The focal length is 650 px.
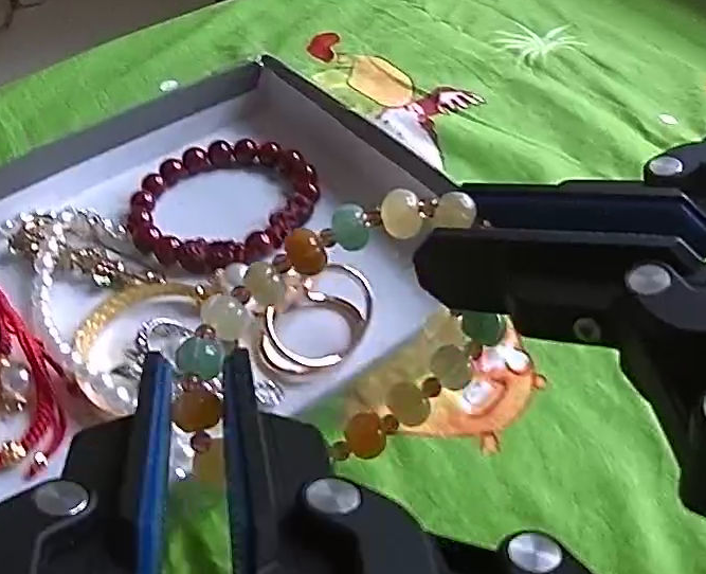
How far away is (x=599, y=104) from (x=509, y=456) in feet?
0.711

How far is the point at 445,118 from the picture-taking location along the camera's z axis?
0.324 meters

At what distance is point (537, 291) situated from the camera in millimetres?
117

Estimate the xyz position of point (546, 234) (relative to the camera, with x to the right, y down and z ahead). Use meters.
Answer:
(0.037, -0.009, 0.120)

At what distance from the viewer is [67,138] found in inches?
10.36

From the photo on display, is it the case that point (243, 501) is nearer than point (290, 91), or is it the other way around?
point (243, 501)

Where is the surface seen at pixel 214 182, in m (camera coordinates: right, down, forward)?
(-0.062, -0.047, 0.286)

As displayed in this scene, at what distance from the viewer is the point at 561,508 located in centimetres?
19.5

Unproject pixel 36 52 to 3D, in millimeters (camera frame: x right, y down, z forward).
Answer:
(-361, -272, 657)

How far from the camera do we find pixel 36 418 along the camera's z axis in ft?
0.646

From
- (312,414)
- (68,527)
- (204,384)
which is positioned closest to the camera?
(68,527)

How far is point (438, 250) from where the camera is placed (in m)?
0.129

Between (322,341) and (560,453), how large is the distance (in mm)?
93

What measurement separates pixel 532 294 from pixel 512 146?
208mm

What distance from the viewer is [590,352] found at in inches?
9.19

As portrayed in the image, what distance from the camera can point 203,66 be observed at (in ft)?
1.178

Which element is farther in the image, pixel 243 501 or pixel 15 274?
pixel 15 274

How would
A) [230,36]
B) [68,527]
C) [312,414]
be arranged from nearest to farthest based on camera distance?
[68,527] < [312,414] < [230,36]

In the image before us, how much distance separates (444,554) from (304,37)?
0.357 m

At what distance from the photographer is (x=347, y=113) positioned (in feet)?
0.907

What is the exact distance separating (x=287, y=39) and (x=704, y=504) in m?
0.360

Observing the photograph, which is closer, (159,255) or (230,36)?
(159,255)

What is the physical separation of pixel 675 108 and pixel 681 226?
26.8 centimetres
